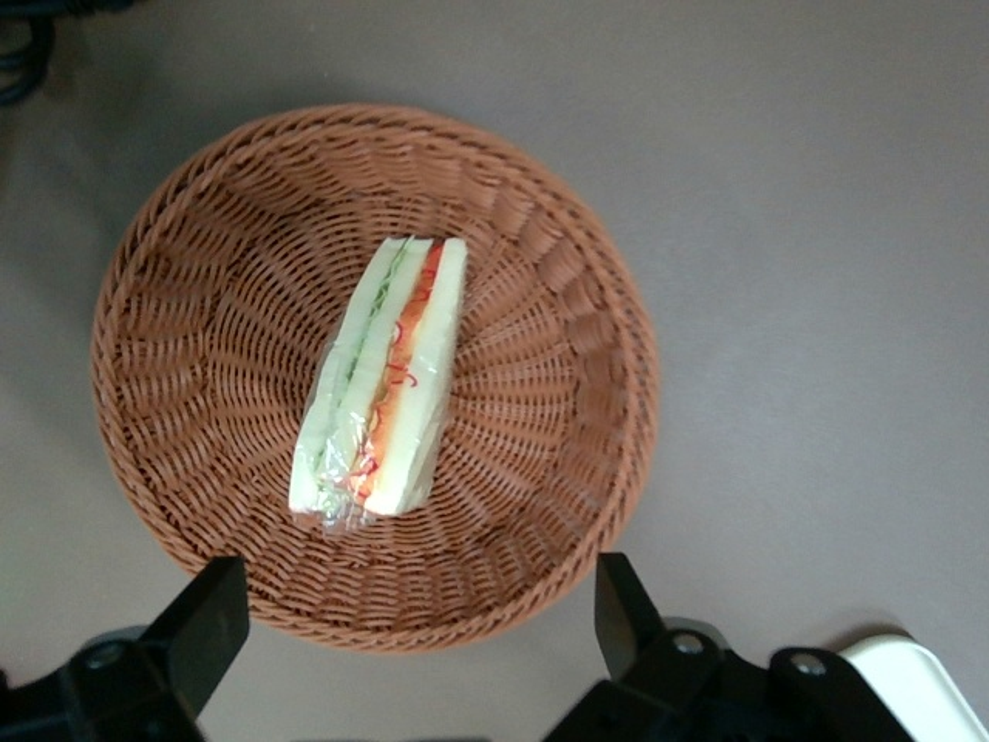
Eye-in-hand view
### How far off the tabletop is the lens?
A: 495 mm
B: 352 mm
B

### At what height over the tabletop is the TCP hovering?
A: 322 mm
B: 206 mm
B

